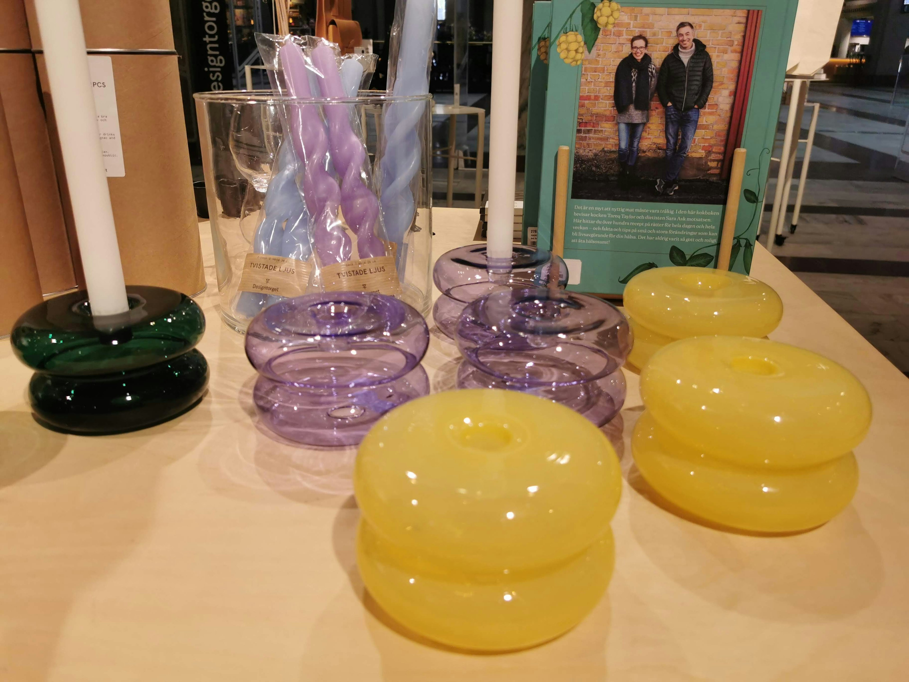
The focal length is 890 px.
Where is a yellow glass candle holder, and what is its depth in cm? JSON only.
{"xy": [485, 517], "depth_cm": 34.6}
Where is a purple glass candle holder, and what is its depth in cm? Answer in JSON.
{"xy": [335, 363], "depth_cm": 50.4}
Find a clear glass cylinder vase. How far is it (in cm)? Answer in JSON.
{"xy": [261, 163], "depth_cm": 62.5}
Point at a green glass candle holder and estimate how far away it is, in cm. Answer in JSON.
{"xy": [113, 361], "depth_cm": 47.6}
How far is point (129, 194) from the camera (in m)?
0.613
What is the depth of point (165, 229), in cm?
63.5
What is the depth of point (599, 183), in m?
0.652
